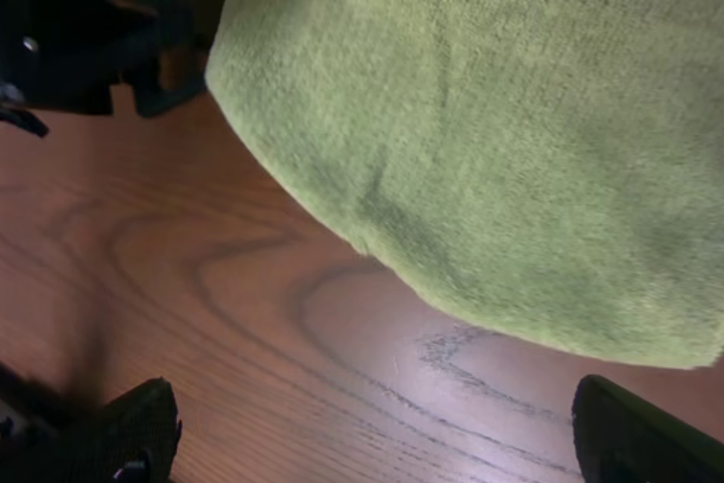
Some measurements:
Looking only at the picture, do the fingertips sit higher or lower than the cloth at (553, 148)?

lower

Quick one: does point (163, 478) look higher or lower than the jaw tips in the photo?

lower

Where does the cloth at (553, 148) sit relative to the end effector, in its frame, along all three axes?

right 7.9 cm; up 3.0 cm; forward 12.1 cm

